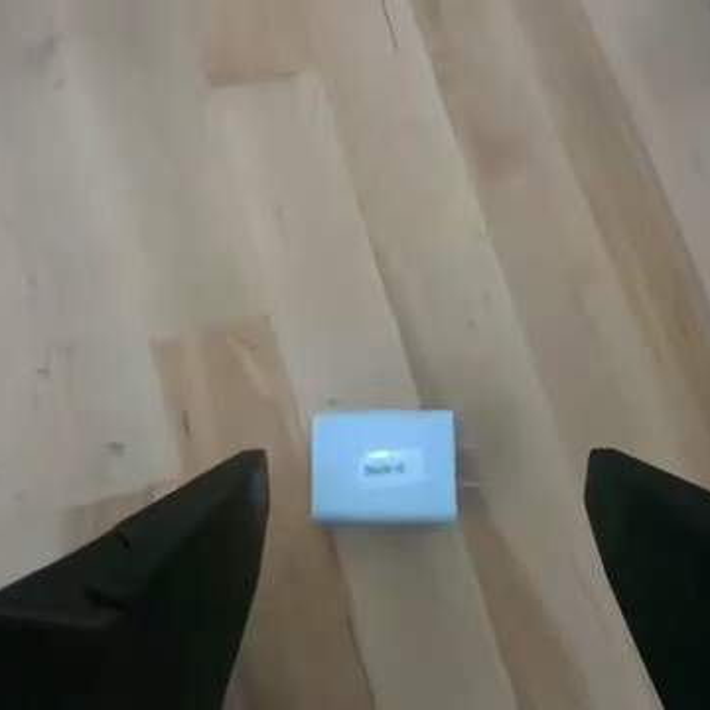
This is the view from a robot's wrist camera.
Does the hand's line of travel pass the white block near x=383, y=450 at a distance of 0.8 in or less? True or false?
False
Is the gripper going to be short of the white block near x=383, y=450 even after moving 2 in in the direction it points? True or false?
True
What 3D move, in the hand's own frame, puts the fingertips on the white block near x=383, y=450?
Left by 0.3 in, down by 1.6 in, forward by 3.3 in
